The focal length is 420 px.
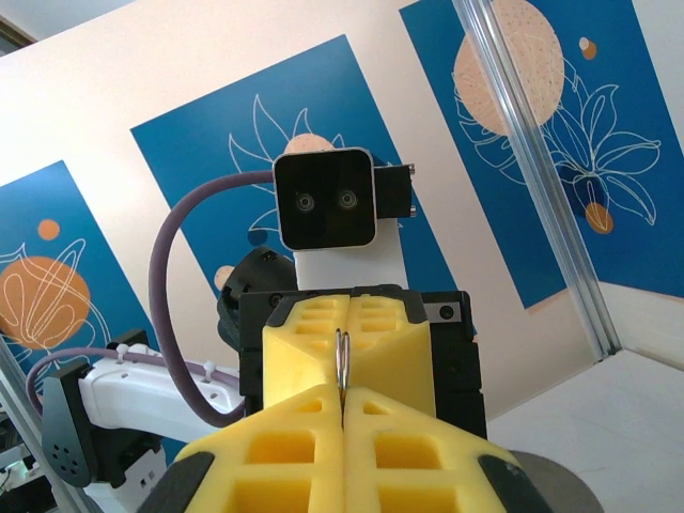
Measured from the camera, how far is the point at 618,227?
69.0 cm

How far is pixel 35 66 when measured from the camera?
0.689m

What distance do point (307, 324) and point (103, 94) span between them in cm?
75.7

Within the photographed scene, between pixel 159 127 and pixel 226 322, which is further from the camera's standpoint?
pixel 159 127

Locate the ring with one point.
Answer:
[342, 364]

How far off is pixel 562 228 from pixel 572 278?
0.105 meters

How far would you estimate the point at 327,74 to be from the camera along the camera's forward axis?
2.453ft

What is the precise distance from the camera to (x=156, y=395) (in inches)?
12.82

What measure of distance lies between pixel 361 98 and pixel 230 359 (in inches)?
20.94

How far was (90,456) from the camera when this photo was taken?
14.21 inches

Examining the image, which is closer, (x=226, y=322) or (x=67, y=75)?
(x=226, y=322)

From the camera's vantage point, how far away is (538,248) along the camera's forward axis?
82.0 cm

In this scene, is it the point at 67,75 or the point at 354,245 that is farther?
the point at 67,75

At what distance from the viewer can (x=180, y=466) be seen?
61mm

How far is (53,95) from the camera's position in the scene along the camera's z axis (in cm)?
69.6

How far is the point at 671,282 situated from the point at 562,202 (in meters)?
0.224

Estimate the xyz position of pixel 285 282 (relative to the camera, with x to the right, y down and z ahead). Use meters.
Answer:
(-0.034, 0.016, 0.264)

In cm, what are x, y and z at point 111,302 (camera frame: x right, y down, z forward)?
(-40.1, 8.2, 73.4)
